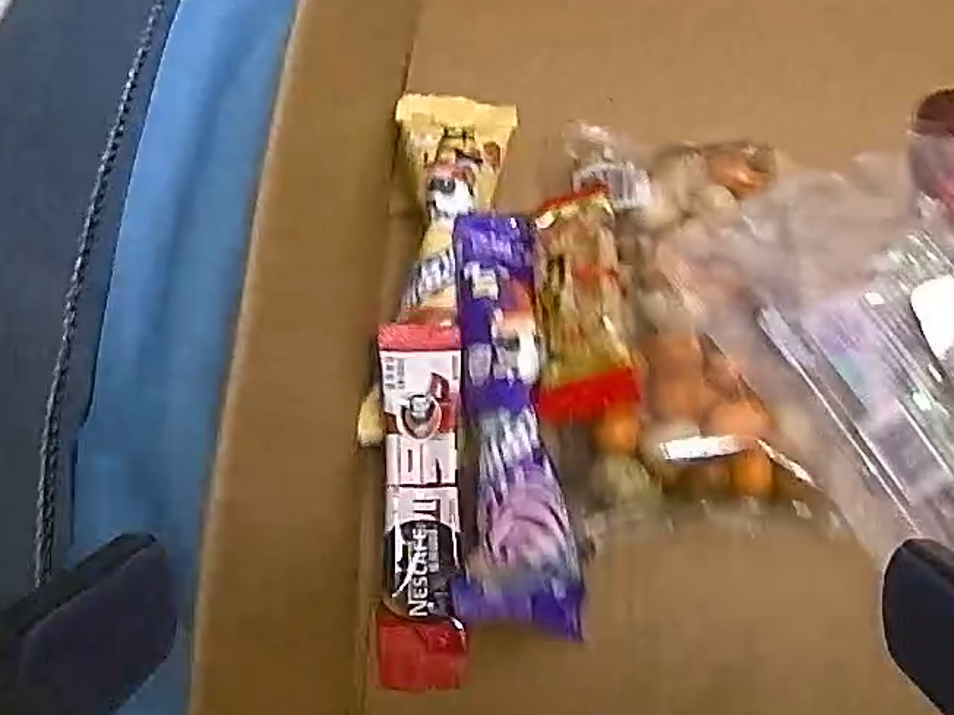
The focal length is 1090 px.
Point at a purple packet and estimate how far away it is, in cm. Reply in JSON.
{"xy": [521, 575], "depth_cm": 28.6}
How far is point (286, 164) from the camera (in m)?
0.267
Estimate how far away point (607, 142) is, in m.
0.361
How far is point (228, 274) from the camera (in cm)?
39.0
